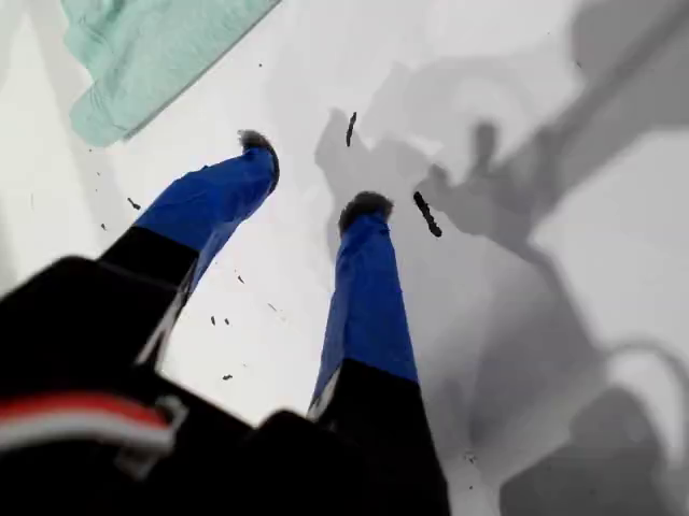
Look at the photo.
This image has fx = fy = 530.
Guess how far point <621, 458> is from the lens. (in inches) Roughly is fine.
6 inches, roughly.
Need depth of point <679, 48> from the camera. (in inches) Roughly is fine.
It's about 5 inches away.
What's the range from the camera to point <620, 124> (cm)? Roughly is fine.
13 centimetres, roughly.
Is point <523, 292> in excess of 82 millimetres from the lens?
yes
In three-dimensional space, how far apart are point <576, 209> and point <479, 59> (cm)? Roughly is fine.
~5 centimetres
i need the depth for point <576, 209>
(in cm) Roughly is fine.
Roughly 14 centimetres.
